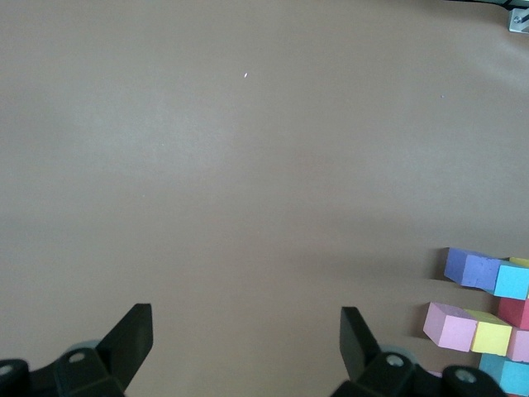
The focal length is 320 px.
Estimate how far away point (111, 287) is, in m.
0.65
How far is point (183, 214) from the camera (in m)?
0.63
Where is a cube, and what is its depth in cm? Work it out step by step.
Location: (513, 310)
Endpoints: (513, 324), (515, 299)
Size in the image = √((515 - 513)² + (324 - 299)²) = 25 px
Actual size ≈ 4.7 cm
Distance = focal length · actual size / size in the image = 320 · 4.7 / 25 = 60.2 cm
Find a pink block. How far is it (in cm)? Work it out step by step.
Location: (449, 326)
Endpoints: (444, 347), (455, 307)
Size in the image = √((455 - 444)² + (347 - 307)²) = 41 px
Actual size ≈ 8.2 cm
Distance = focal length · actual size / size in the image = 320 · 8.2 / 41 = 64.0 cm
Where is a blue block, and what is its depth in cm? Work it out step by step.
Location: (469, 268)
Endpoints: (468, 286), (475, 252)
Size in the image = √((475 - 468)² + (286 - 252)²) = 35 px
Actual size ≈ 6.2 cm
Distance = focal length · actual size / size in the image = 320 · 6.2 / 35 = 56.7 cm
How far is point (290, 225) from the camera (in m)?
0.63
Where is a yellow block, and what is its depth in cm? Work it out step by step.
Location: (493, 331)
Endpoints: (484, 352), (490, 313)
Size in the image = √((490 - 484)² + (352 - 313)²) = 39 px
Actual size ≈ 7.5 cm
Distance = focal length · actual size / size in the image = 320 · 7.5 / 39 = 61.5 cm
